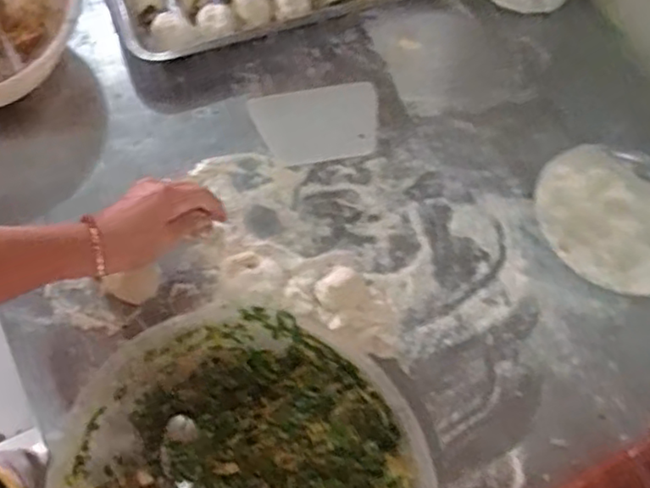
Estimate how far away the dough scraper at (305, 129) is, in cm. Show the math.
Edges: (250, 117), (378, 99)
Real size ≈ 15.2 cm
Size in the image = √((378 − 250)² + (117 − 99)²) = 129 px
Focal length ≈ 630 px
Depth = focal length × real size / size in the image = 630 × 15.2 / 129 = 74.2 cm
